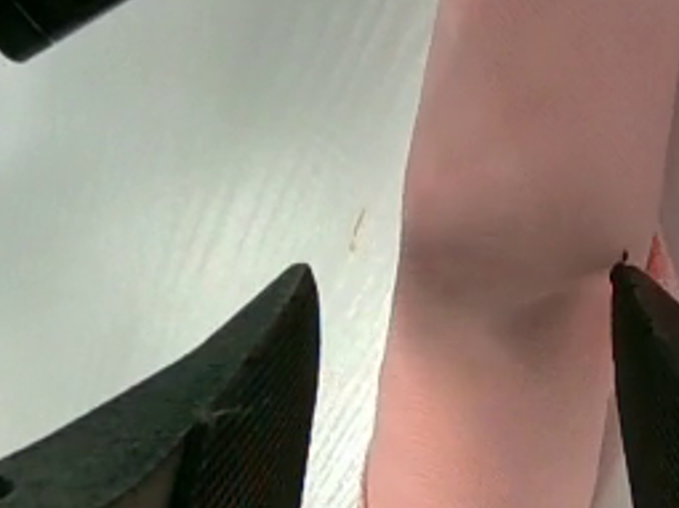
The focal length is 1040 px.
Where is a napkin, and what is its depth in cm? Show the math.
Location: (549, 163)
Edge pixels: (422, 91), (668, 122)
Apparent size = sqrt((668 - 422)^2 + (122 - 91)^2) = 248 px
True size ≈ 3.5 cm
Depth = focal length * true size / apparent size = 1040 * 3.5 / 248 = 14.7 cm
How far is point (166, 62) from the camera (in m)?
0.229
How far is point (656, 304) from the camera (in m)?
0.123
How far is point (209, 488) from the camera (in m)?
0.081
